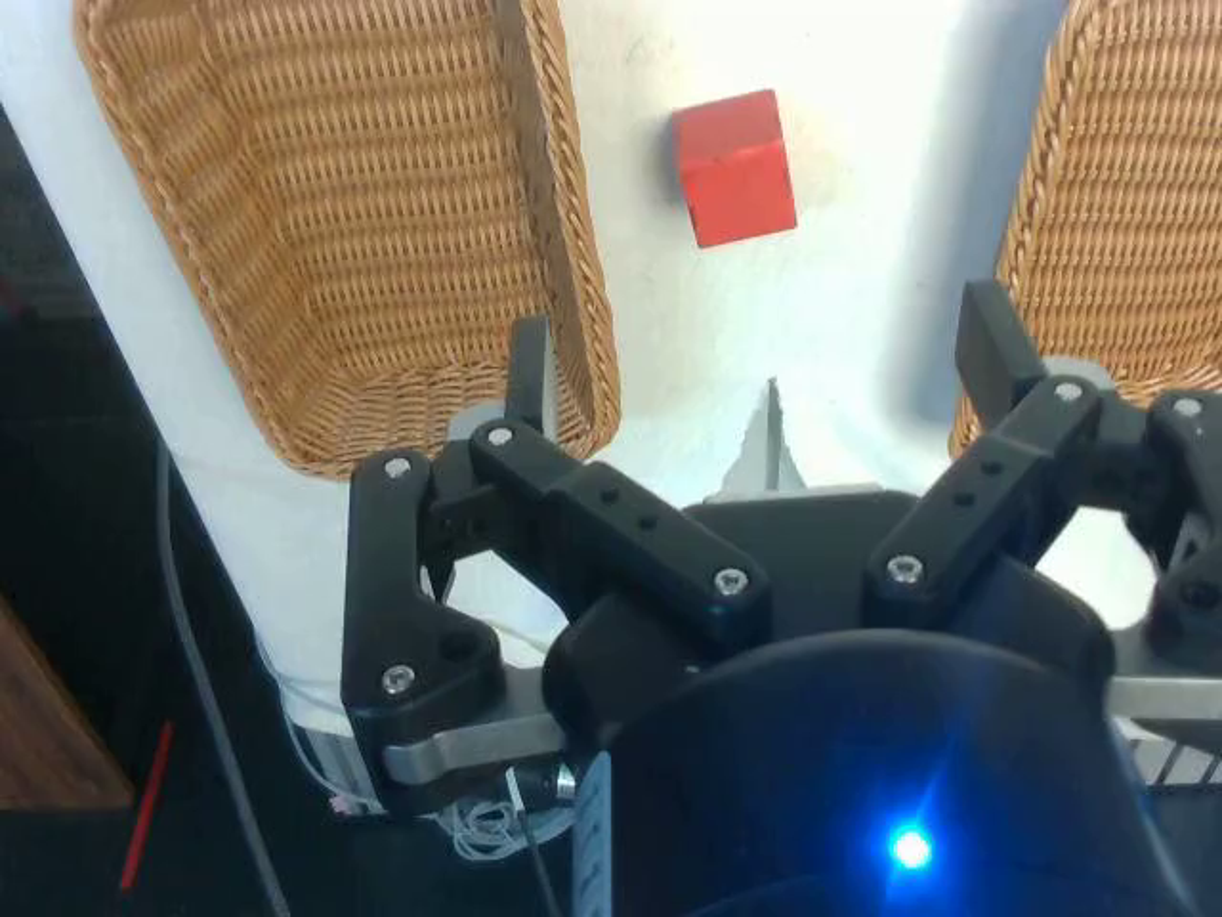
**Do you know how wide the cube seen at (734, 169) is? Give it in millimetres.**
51 mm

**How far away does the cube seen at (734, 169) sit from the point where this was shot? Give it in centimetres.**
52.1 cm

